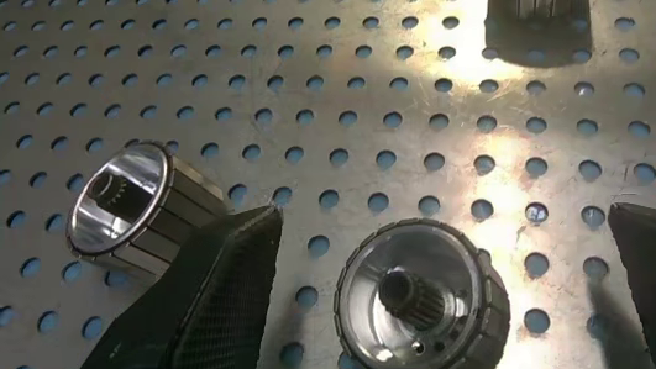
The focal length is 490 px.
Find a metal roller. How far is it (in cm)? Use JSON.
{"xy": [141, 205], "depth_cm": 12.9}
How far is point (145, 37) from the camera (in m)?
0.203
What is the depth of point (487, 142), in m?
0.150
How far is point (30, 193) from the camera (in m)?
0.170
